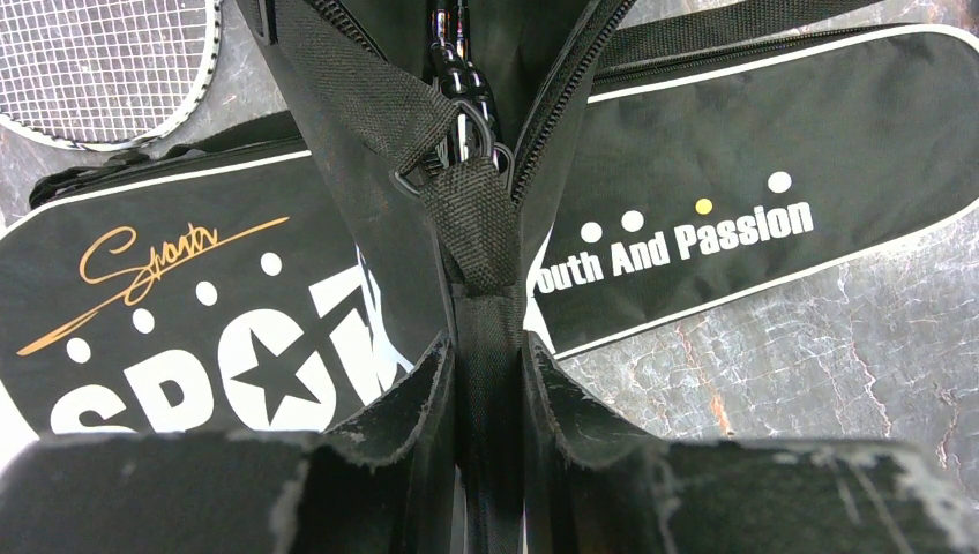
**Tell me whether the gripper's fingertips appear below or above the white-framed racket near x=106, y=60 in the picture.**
below

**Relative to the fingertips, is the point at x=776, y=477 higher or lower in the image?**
lower

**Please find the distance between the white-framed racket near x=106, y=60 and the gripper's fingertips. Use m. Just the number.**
0.376

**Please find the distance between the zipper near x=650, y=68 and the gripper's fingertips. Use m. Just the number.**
0.196

